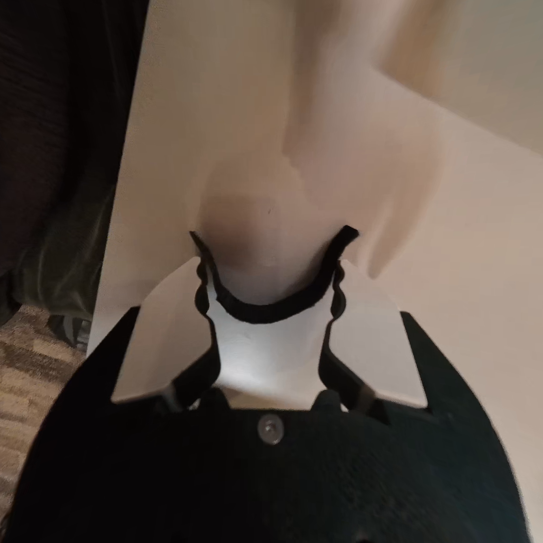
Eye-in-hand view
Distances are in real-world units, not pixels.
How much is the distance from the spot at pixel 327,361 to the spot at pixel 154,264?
roughly 123 mm

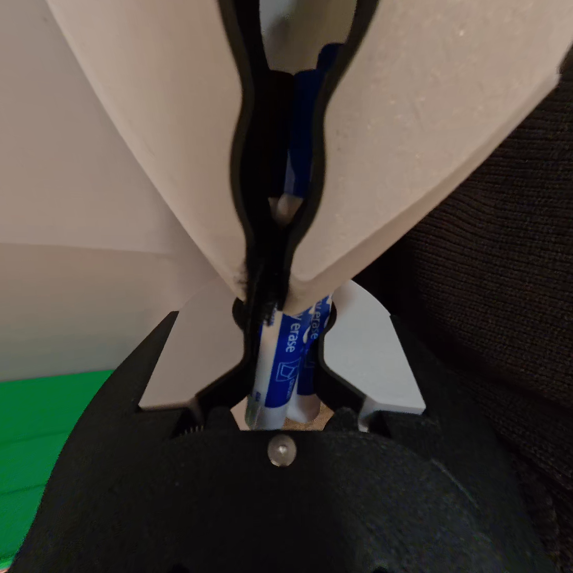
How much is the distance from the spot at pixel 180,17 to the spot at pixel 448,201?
roughly 205 mm

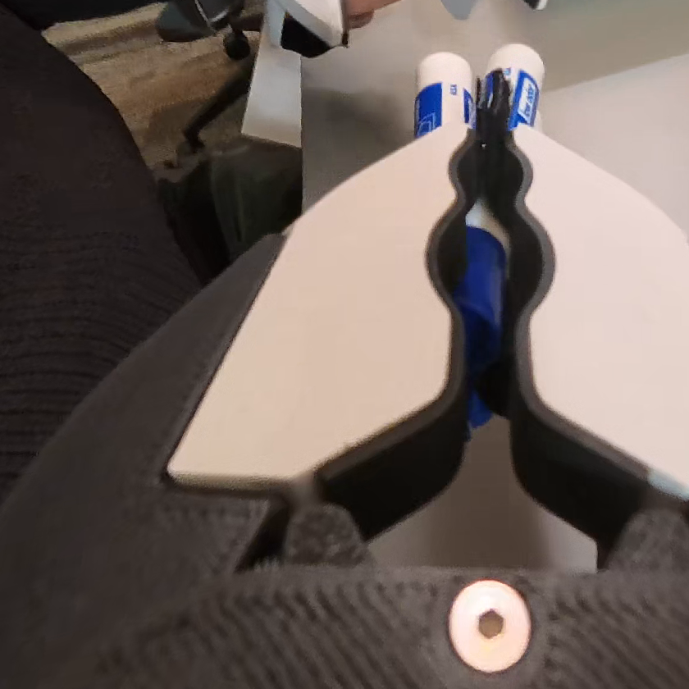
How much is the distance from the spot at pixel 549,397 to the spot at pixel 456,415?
roughly 10 mm

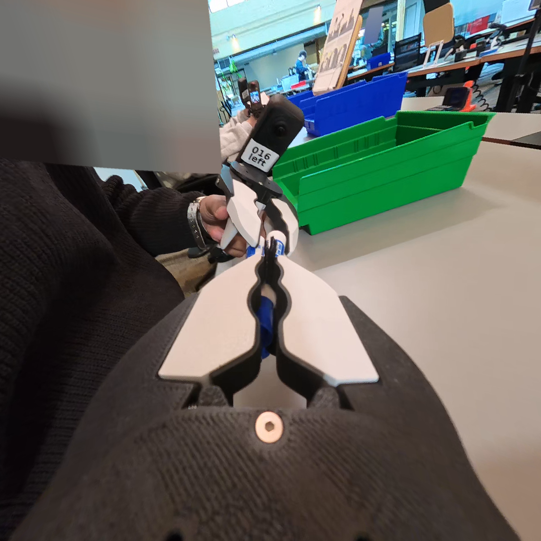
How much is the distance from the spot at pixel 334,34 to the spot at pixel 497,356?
roughly 1404 mm

